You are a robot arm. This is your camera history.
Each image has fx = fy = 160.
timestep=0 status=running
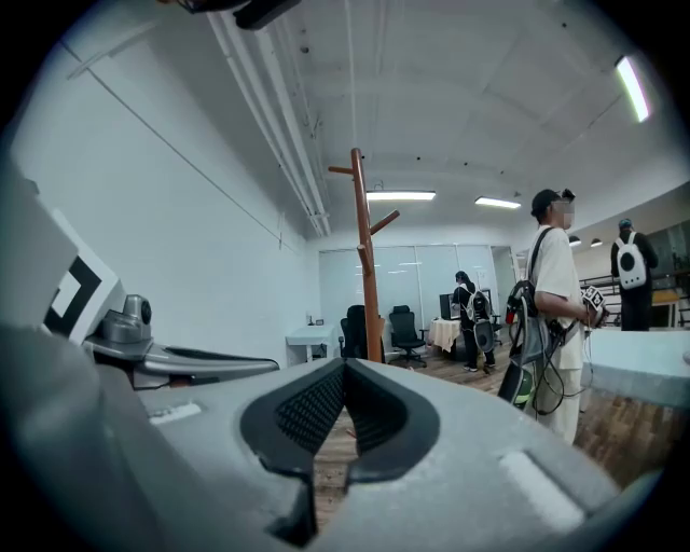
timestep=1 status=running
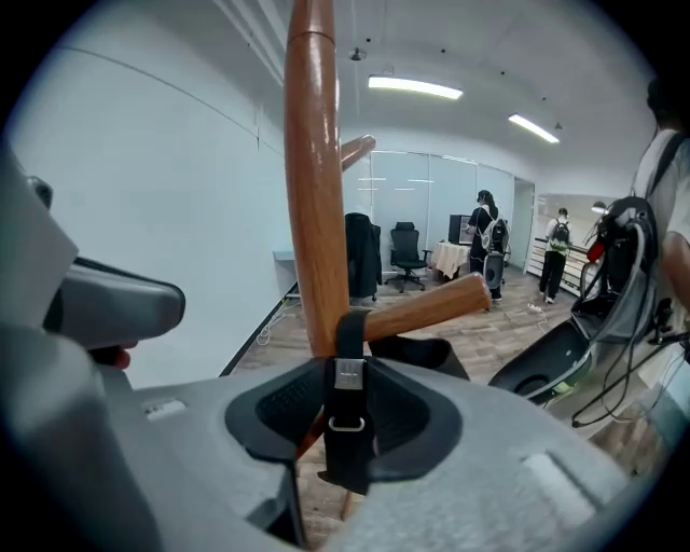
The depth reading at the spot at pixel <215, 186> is 0.91m.
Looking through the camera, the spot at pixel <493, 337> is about 1.29m away.
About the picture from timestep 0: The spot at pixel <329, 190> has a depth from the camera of 3.03m.
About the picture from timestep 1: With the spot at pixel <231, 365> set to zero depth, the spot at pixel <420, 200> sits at 1.48m.
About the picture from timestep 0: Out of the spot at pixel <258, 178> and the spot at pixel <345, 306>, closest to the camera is the spot at pixel <258, 178>.
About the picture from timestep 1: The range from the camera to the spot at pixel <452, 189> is 2.46m.
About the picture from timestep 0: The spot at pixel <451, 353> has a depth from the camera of 2.41m.
